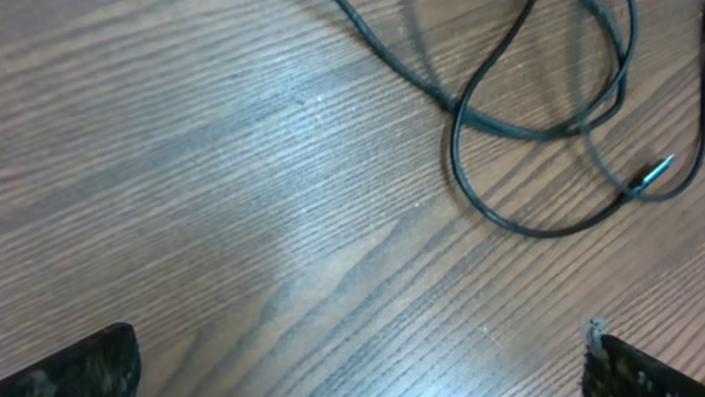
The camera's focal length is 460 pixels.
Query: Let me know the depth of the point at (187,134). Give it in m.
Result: 0.236
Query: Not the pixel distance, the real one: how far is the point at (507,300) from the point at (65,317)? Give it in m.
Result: 0.233
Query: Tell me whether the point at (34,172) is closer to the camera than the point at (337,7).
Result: yes
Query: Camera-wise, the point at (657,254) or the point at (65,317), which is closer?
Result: point at (65,317)
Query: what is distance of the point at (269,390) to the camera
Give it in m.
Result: 0.238
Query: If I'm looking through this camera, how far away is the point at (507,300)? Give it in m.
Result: 0.269
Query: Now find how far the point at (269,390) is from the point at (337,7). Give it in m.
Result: 0.210
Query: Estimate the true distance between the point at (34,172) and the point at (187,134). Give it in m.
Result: 0.071
